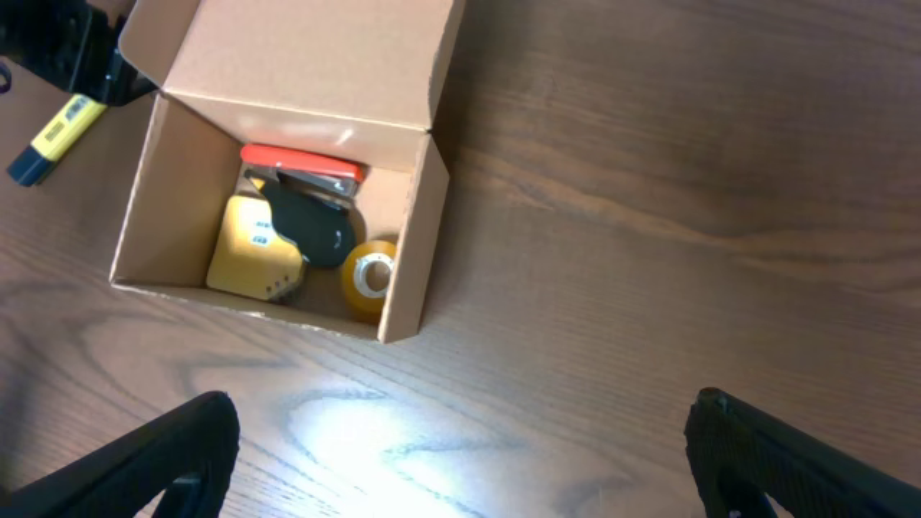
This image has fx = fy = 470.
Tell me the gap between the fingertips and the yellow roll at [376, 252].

roughly 11.1 in

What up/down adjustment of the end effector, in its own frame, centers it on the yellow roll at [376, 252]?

down: 3.1 in

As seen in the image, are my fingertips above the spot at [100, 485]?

yes

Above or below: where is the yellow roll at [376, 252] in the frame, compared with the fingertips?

above

